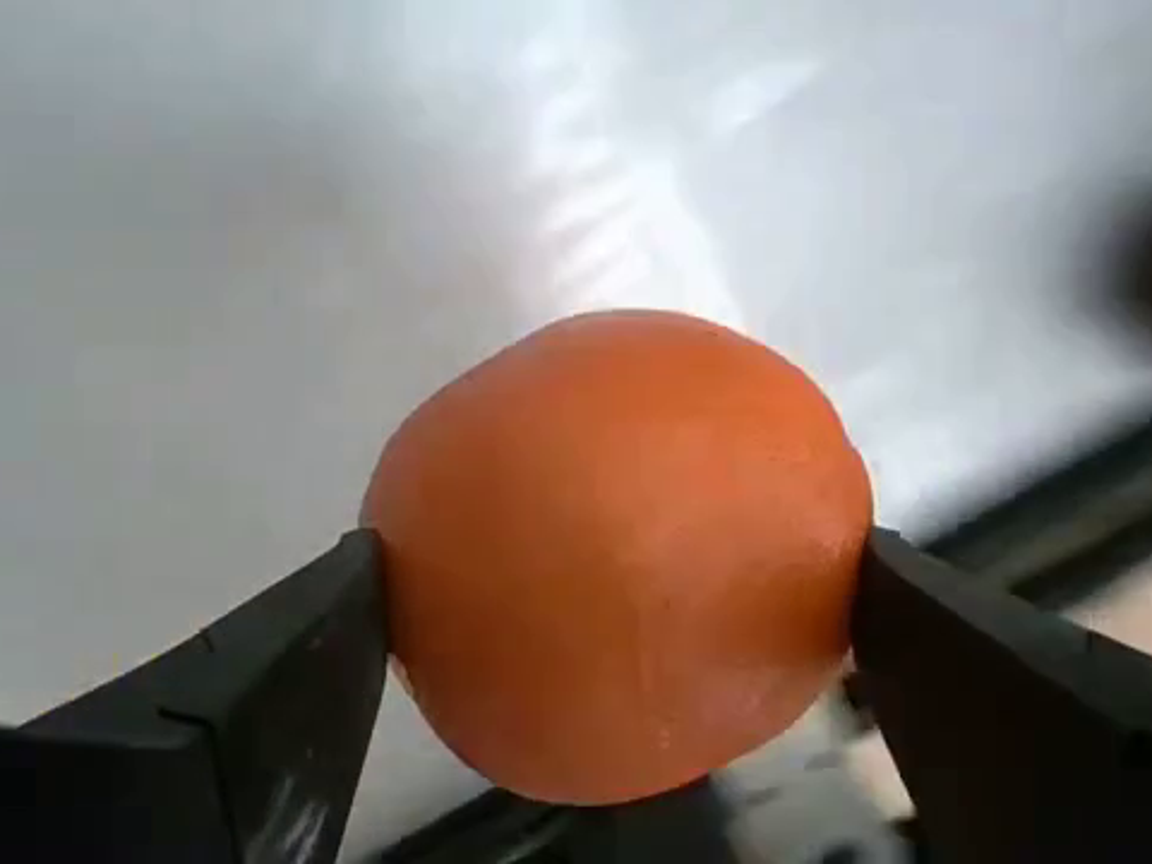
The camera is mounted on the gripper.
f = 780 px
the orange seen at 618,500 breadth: 0.063 m
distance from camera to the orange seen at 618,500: 0.085 m
